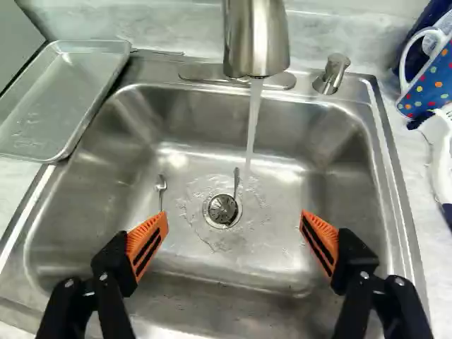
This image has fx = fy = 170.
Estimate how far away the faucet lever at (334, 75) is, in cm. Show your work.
Actual span: about 3.9 cm
Opposite edges: (324, 69), (341, 79)
Span in the image = sqrt((341 - 324)^2 + (79 - 69)^2) = 20 px
Depth = focal length * actual span / span in the image = 170 * 3.9 / 20 = 33.1 cm
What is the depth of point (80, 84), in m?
0.373
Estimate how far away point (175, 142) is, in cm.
51.6
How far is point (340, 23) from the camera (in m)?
0.326
